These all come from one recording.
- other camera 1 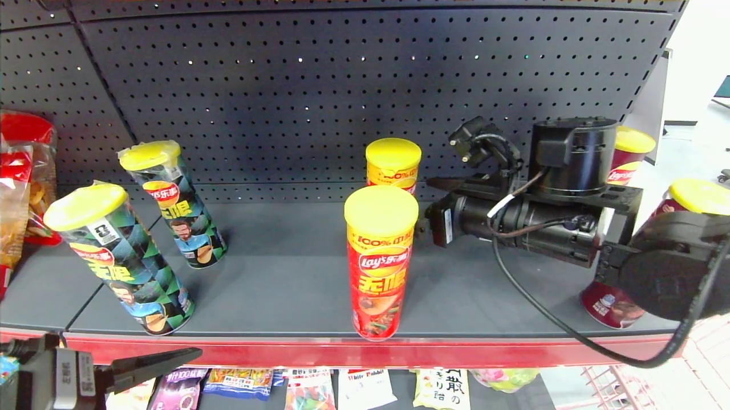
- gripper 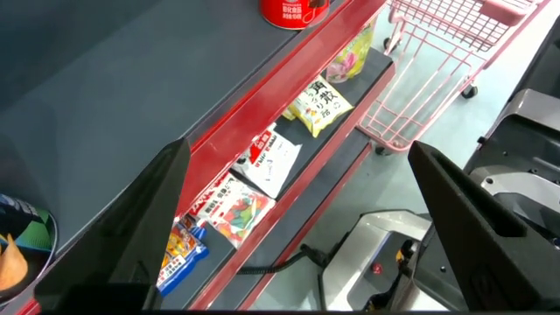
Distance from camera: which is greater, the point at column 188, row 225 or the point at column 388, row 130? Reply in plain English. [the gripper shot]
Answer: Of the two, the point at column 188, row 225 and the point at column 388, row 130, the farther is the point at column 388, row 130.
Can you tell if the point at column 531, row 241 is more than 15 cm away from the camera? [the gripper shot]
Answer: No
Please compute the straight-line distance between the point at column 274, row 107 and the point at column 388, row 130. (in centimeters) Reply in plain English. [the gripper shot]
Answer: A string stretched from the point at column 274, row 107 to the point at column 388, row 130 would measure 107.0 cm.
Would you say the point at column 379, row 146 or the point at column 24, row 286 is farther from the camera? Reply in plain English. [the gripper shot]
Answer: Depth comparison of the point at column 379, row 146 and the point at column 24, row 286: the farther is the point at column 379, row 146.
